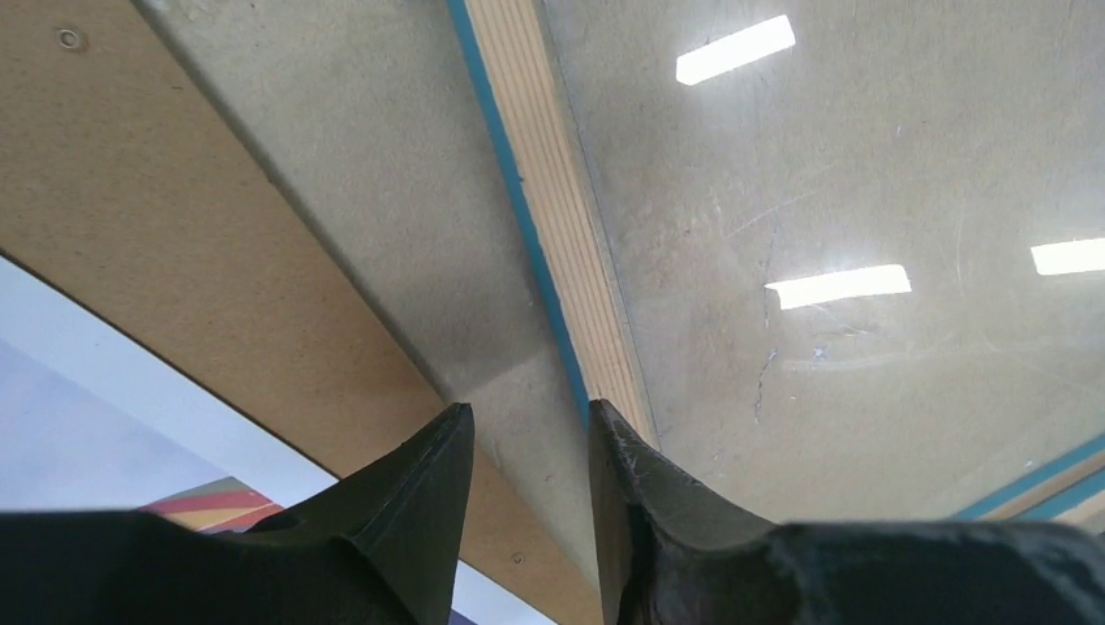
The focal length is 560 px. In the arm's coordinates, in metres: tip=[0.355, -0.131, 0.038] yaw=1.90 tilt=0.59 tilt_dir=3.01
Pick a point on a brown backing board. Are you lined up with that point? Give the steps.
Brown backing board: pixel (147, 218)
Going straight down, the gripper lands at: (512, 376)
Error right in the picture: about -0.085 m
Error up in the picture: about 0.052 m
Picture right, in the arm's axes = (cos(yaw), sin(yaw)) = (cos(1.90), sin(1.90)) = (-0.323, 0.946)
Picture up, in the arm's axes = (-sin(yaw), cos(yaw)) = (-0.946, -0.323)
Move = error right * picture right + error up * picture up = -0.085 * (-0.323, 0.946) + 0.052 * (-0.946, -0.323) = (-0.022, -0.097) m
Goal = tip + move = (0.355, -0.131) + (-0.022, -0.097) = (0.333, -0.228) m
Length of the move = sqrt((-0.022)^2 + (-0.097)^2) = 0.099 m
Lined up (within 0.02 m)? 0.099 >= 0.02, so no
